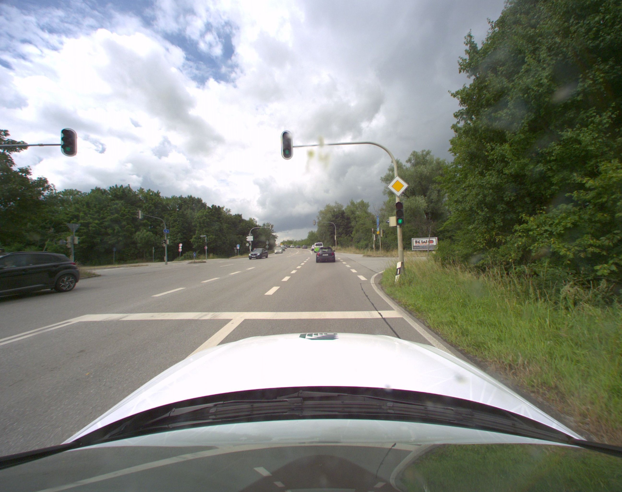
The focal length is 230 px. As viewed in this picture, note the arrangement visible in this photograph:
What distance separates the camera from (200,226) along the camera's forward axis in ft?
153

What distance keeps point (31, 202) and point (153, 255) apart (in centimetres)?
3257

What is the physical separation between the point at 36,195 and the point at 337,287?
17952 mm

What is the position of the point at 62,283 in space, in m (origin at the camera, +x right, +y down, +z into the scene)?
(-9.55, 1.46, 8.80)

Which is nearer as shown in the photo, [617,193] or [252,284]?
[617,193]

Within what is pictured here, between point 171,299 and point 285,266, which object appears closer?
point 171,299

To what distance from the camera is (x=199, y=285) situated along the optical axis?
977 centimetres

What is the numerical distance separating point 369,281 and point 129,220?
167 feet

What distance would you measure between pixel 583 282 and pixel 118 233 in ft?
178

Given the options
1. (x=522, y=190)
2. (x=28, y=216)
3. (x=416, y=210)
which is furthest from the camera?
(x=416, y=210)

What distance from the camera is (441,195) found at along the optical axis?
1340 centimetres

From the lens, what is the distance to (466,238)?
1059 centimetres

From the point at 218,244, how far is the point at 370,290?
44.9m

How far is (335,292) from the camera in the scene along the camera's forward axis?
776 centimetres

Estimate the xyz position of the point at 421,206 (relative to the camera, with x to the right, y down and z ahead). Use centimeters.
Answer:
(1704, -608, 3732)

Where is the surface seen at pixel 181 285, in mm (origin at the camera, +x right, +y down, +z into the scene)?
(-5661, 1692, 9832)

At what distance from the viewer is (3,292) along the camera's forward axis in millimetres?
7147

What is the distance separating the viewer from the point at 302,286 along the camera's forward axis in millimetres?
8907

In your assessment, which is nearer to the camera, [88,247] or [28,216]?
[28,216]

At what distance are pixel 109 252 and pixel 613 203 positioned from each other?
2341 inches

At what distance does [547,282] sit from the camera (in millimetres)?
5862

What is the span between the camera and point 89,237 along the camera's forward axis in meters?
38.5

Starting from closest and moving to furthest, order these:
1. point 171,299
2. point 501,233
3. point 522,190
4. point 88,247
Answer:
point 171,299
point 522,190
point 501,233
point 88,247
